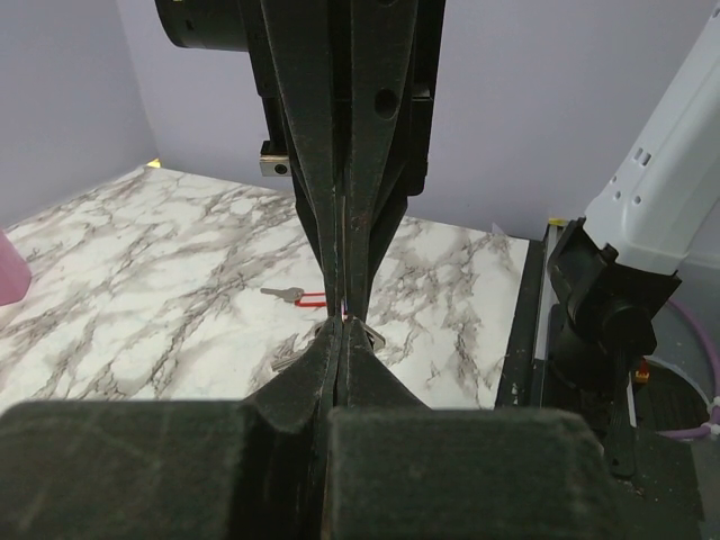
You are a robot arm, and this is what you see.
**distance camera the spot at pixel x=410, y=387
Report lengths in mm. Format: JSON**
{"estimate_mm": 407}

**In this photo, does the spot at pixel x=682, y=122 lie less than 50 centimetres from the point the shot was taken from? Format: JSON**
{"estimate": true}

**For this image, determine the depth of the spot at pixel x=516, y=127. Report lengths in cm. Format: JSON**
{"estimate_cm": 60.3}

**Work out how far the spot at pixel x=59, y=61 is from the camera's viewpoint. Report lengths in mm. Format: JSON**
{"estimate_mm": 660}

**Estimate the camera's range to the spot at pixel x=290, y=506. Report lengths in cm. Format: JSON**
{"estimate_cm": 5.6}

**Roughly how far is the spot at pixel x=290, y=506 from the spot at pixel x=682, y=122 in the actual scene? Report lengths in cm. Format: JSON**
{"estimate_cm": 31.5}

